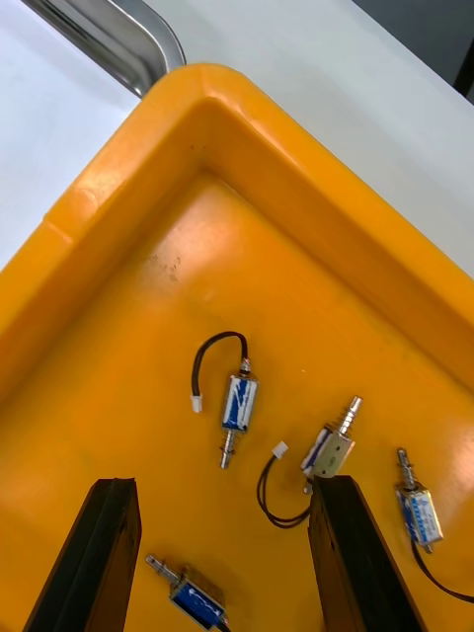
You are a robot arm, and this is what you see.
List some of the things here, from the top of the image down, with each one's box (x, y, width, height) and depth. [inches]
1. stainless steel tray: [23, 0, 163, 98]; 8.0 in
2. orange plastic tray: [0, 66, 474, 566]; 8.7 in
3. small blue metal solenoid: [191, 331, 68, 138]; 8.1 in
4. small blue metal solenoid: [396, 448, 47, 105]; 8.4 in
5. small blue metal solenoid: [146, 555, 83, 77]; 8.2 in

